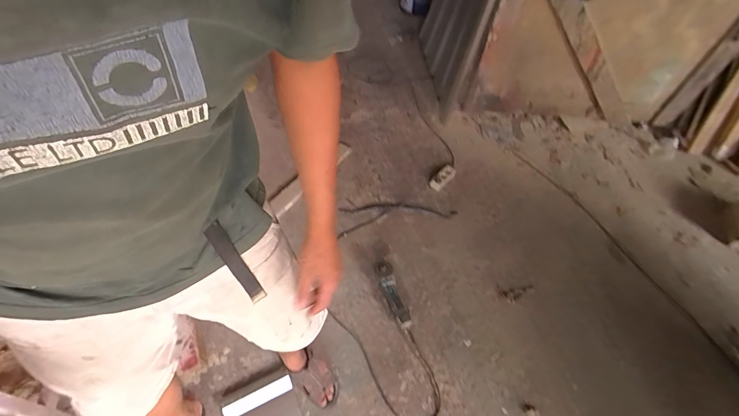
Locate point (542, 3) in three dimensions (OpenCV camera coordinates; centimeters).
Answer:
(88.0, -104.5, 177.5)

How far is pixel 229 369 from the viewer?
3.996 ft

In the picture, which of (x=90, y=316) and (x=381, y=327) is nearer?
(x=90, y=316)

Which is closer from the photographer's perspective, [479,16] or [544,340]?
[544,340]

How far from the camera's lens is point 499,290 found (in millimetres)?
1488

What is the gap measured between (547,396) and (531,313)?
30.6 cm

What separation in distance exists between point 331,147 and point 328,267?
7.21 inches

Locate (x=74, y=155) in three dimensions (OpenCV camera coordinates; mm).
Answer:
(-176, -31, 208)

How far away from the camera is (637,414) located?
4.069ft

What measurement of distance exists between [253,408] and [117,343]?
0.803m

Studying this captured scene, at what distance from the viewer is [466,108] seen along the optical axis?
2.215 metres

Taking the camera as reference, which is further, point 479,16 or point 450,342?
point 479,16

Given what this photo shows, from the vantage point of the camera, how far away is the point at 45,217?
0.240 metres

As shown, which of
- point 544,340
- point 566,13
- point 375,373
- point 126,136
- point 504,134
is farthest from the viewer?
point 504,134

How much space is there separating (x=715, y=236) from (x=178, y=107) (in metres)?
2.357

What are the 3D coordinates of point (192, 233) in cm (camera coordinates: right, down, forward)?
(-19.6, 2.8, 38.5)

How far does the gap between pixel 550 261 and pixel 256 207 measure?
145.1 cm

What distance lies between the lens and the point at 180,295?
19.52 inches

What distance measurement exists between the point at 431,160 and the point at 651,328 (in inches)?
49.28

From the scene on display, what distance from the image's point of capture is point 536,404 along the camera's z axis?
123.1cm

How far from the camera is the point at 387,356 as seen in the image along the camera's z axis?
129.8cm

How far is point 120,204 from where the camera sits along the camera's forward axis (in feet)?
0.883

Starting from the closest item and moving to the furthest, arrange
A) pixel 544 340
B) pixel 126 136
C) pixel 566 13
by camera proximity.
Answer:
pixel 126 136
pixel 544 340
pixel 566 13
